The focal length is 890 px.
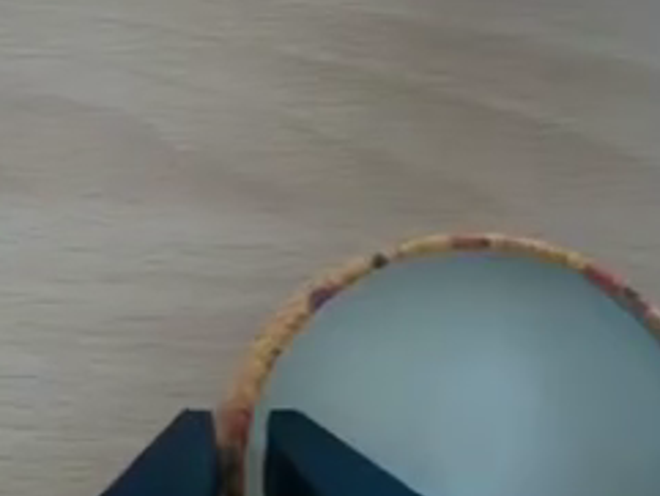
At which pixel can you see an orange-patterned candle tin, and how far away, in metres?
(502,437), 0.112 metres

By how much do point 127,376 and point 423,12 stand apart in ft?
0.252

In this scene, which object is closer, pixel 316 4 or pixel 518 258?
pixel 518 258

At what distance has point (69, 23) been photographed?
0.147m

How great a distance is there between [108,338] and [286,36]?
0.058 metres

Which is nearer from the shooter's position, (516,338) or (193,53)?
(516,338)

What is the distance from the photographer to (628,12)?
15.8 cm

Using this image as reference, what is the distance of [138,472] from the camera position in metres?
0.082

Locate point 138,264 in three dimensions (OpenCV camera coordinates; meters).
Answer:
(-0.031, 0.003, 0.139)

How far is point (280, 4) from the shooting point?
15.1 centimetres

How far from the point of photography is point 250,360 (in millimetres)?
109

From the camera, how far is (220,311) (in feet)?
0.457

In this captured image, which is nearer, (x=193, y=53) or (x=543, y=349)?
(x=543, y=349)

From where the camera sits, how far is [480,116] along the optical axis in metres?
0.151

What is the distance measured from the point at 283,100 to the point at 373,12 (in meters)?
0.021

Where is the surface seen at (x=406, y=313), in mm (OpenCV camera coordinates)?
(9, 8, 111)

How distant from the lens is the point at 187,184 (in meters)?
0.143

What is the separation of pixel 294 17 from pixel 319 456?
0.085m
